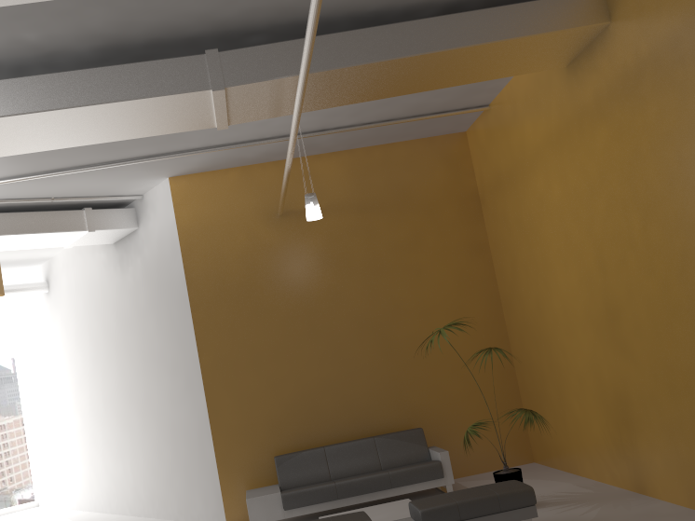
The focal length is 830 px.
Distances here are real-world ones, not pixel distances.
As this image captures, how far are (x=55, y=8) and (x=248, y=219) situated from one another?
5.24 meters

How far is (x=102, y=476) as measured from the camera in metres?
13.5

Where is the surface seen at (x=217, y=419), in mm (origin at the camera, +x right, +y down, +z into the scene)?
(-1643, 2014, 10374)

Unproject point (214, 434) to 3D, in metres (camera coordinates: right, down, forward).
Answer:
(-1.68, 2.20, 10.35)

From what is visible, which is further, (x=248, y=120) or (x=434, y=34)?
(x=248, y=120)

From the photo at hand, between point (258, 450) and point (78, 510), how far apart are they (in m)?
5.96

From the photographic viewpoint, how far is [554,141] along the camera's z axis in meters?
8.46

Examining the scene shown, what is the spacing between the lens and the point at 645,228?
694cm

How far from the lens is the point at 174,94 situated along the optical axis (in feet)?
21.1

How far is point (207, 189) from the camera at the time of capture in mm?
10776

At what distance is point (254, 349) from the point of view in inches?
415

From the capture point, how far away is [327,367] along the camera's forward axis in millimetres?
10626

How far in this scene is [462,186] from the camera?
11186 mm

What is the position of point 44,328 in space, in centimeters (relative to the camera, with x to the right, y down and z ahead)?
(-566, 127, 1531)

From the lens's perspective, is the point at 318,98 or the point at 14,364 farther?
the point at 14,364

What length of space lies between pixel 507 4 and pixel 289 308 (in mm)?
4972

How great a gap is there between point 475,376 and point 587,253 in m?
3.20

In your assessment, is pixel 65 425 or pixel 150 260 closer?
pixel 150 260

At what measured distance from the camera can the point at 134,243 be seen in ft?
38.6

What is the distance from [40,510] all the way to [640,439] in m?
12.3

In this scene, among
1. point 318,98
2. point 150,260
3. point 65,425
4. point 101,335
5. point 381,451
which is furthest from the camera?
point 65,425

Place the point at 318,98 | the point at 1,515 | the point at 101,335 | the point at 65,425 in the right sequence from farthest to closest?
the point at 1,515
the point at 65,425
the point at 101,335
the point at 318,98

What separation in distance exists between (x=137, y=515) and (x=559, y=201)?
8018 millimetres
